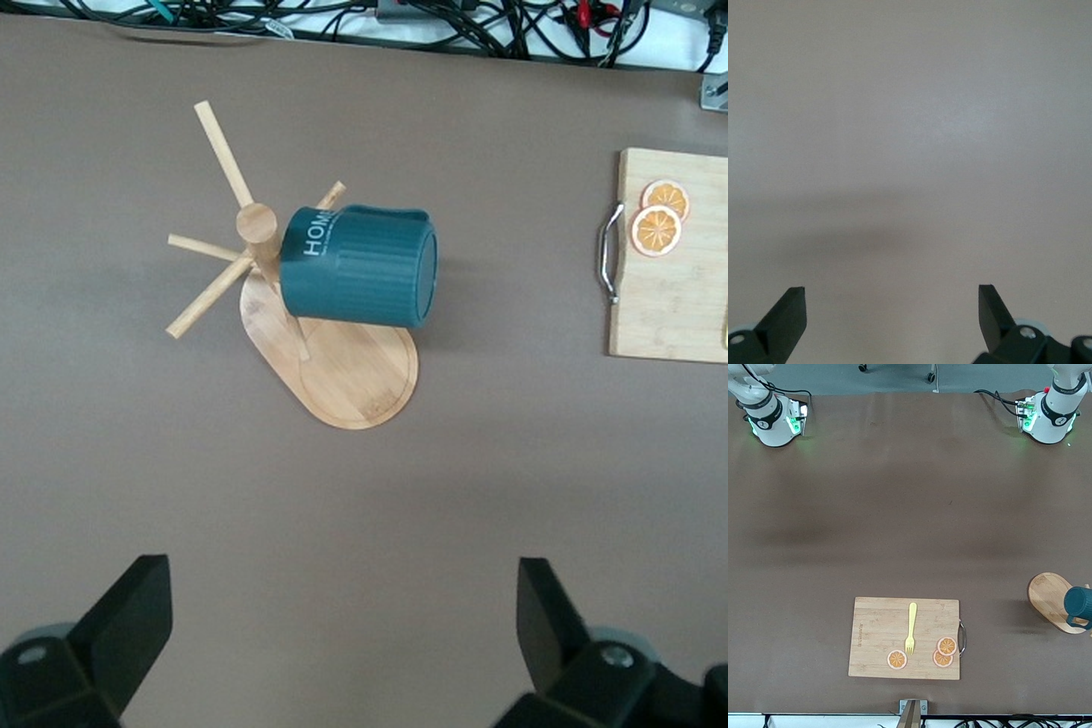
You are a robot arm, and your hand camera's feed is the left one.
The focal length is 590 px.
**What about the cup seen at column 357, row 267, within 6.5 in of the jaw tips?**
No.

